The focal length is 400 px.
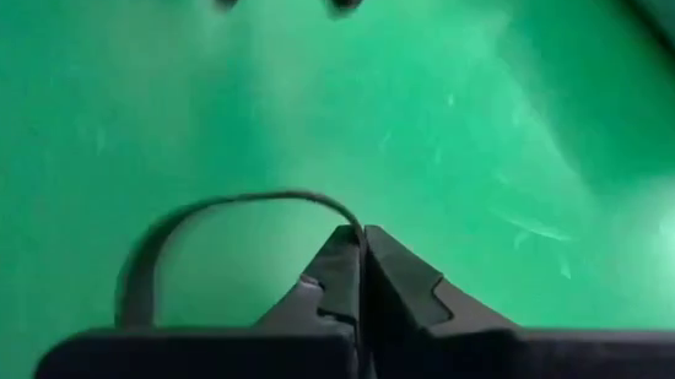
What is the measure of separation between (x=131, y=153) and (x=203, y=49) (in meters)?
0.07

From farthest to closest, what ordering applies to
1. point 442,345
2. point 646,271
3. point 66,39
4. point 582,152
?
1. point 582,152
2. point 646,271
3. point 66,39
4. point 442,345

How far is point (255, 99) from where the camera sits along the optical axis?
0.21 metres

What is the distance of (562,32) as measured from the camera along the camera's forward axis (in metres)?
0.28

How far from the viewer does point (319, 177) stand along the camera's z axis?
197 mm

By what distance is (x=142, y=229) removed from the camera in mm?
169

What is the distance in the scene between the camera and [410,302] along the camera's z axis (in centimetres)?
6.9

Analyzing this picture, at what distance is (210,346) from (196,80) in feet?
0.63

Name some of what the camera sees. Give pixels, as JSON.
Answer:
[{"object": "black rubber band", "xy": [144, 271]}]

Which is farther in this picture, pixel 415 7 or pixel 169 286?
pixel 415 7

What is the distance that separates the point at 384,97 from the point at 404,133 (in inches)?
0.95

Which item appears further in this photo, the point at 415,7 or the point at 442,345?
the point at 415,7

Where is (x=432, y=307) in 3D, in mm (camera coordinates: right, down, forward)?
(15, 19, 65)

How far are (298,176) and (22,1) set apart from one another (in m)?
0.17

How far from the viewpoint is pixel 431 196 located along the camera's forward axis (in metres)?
0.21

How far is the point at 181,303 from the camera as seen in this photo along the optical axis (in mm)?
162

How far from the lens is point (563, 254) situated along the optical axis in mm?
213

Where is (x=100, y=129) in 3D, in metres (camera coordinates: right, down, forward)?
(-0.111, -0.028, 0.181)
